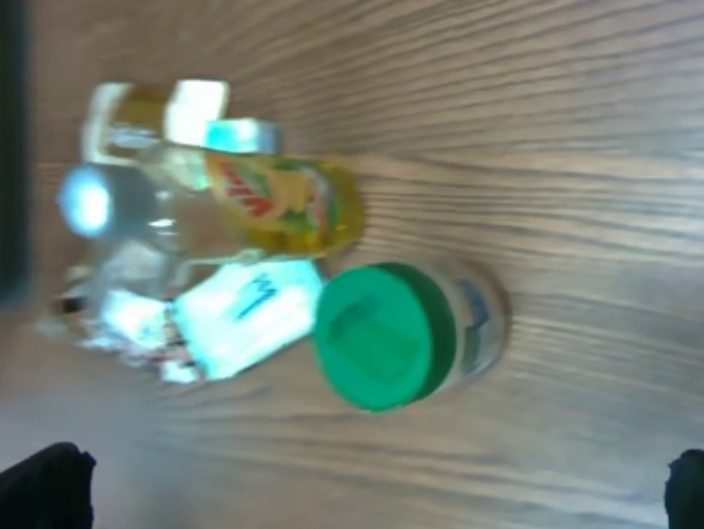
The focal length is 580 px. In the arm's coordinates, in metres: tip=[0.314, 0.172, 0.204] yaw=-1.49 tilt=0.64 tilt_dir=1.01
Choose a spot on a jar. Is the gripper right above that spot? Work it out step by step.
Jar: at (412, 323)
Where the gripper would land: (625, 315)
Offset right in the picture ≈ -0.071 m
Offset up in the picture ≈ 0.001 m
Picture right, in the arm's axes = (cos(yaw), sin(yaw)) = (cos(-1.49), sin(-1.49)) = (0.081, -0.997)
Picture up, in the arm's axes = (-sin(yaw), cos(yaw)) = (0.997, 0.081)
Move = offset right × picture right + offset up × picture up = -0.071 × (0.081, -0.997) + 0.001 × (0.997, 0.081) = (-0.005, 0.071) m
Target = tip + move = (0.314, 0.172) + (-0.005, 0.071) = (0.309, 0.243) m
Length of the move = √((-0.005)² + 0.071²) = 0.071 m
Lined up (within 0.02 m)? 0.071 ≥ 0.02, so no
